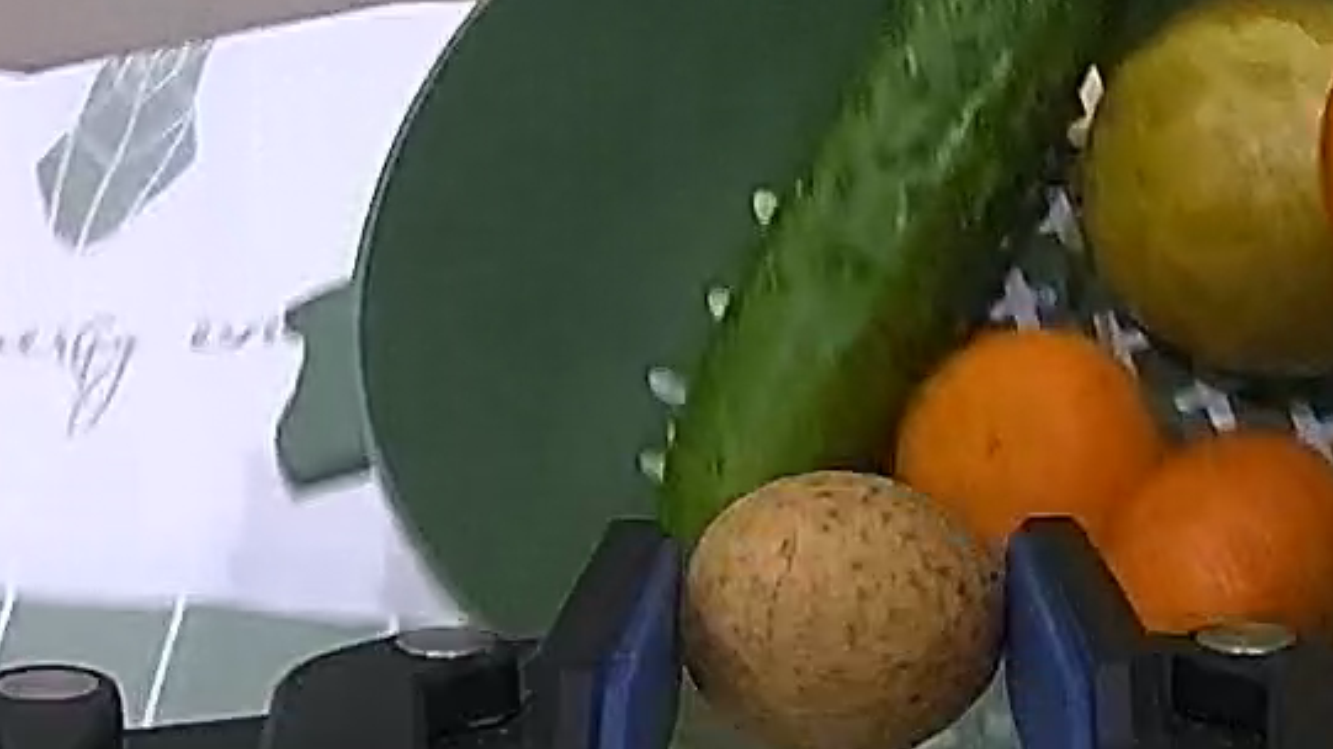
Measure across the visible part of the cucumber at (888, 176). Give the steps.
Physical span: about 3.7 cm
Edge pixels: (820, 138), (1014, 246)
Span in pixels = sqrt((1014 - 820)^2 + (246 - 138)^2) = 222 px
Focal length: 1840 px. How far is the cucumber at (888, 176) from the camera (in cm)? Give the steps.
Distance from the camera = focal length * physical span / span in pixels = 1840 * 3.7 / 222 = 30.7 cm
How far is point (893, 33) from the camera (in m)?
0.309
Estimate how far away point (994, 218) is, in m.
0.302
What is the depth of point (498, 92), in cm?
30.4
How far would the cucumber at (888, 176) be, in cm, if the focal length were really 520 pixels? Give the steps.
Distance from the camera = focal length * physical span / span in pixels = 520 * 3.7 / 222 = 8.7 cm
